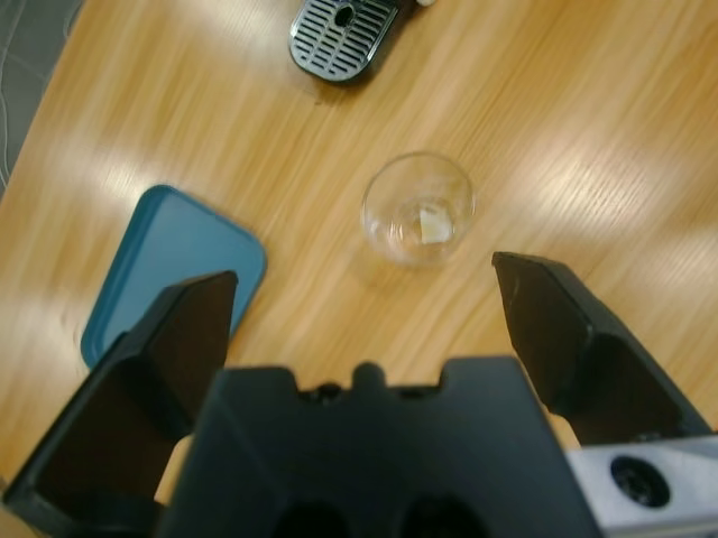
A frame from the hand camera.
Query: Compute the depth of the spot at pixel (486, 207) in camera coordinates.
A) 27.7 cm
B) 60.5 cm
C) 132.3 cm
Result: A)
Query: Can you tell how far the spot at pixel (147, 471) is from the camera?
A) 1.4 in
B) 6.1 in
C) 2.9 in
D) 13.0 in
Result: C)
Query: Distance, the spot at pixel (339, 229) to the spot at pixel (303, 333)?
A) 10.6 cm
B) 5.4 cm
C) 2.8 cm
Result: A)
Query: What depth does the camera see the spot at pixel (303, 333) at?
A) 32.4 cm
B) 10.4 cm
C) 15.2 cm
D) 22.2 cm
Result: A)
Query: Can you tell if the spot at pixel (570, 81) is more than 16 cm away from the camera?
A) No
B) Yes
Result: B)
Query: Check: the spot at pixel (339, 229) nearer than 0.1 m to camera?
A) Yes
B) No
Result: B)
